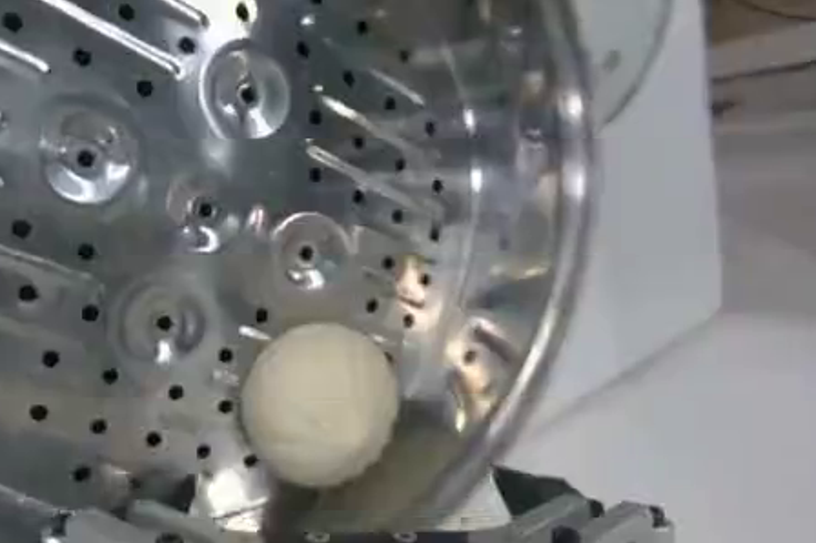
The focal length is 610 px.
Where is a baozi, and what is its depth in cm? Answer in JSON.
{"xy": [319, 403], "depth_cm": 26.5}
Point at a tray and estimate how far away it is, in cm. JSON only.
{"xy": [59, 194], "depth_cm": 23.4}
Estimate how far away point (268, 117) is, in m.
0.261
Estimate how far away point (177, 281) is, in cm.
26.0
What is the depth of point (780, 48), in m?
0.942
